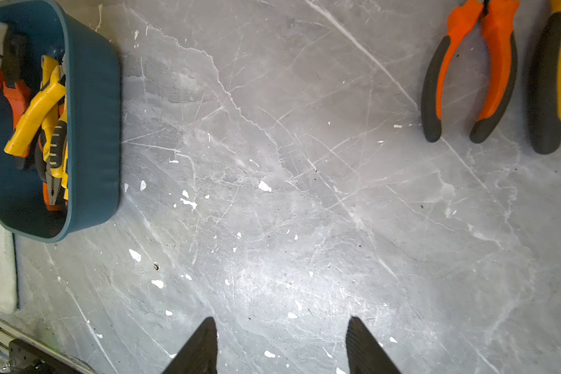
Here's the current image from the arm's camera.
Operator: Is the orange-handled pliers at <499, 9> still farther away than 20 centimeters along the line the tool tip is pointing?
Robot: No
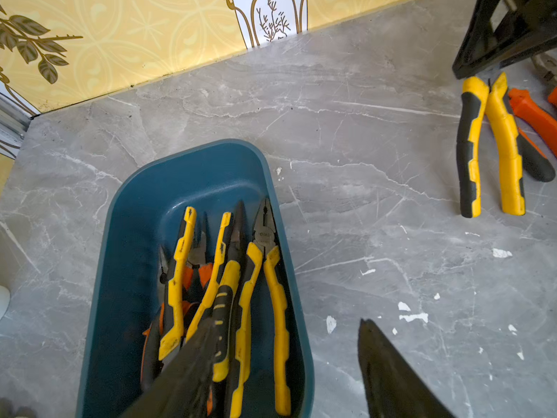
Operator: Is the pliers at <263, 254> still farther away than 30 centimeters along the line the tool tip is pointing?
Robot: No
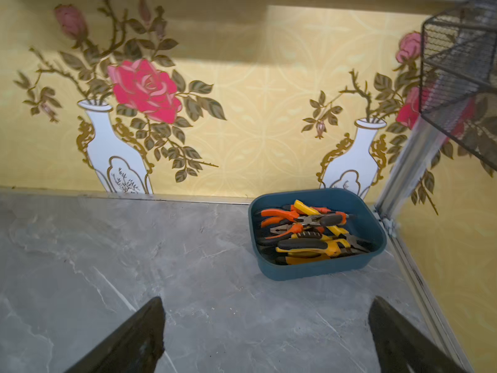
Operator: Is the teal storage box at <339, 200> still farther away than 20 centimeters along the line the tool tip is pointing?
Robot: Yes
